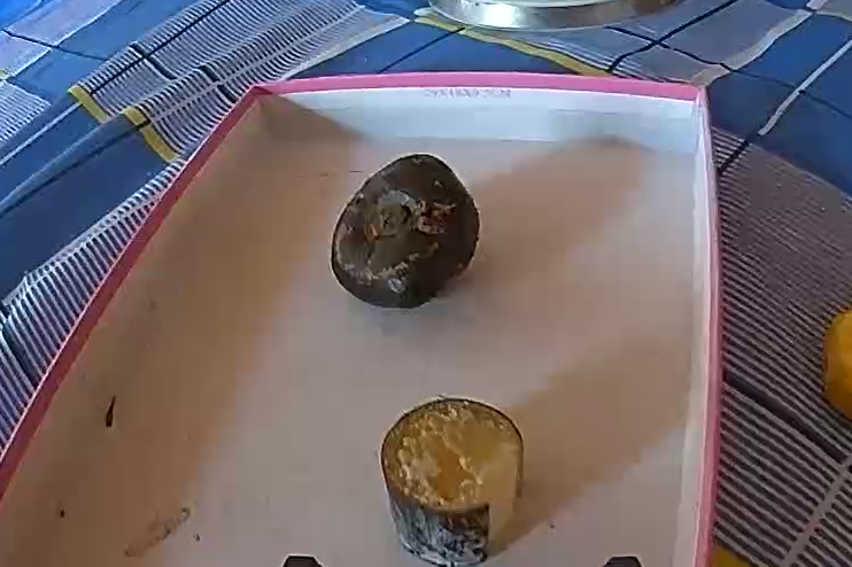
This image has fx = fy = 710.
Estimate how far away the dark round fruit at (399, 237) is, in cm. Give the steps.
Physical span ~ 4.8 cm
Opposite edges: (344, 286), (462, 183)
Span in pixels = sqrt((462 - 344)**2 + (286 - 183)**2) = 157 px
Depth = focal length * physical span / span in pixels = 710 * 4.8 / 157 = 21.7 cm
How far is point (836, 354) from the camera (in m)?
0.18
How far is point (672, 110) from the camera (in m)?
0.24
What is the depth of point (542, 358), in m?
0.20
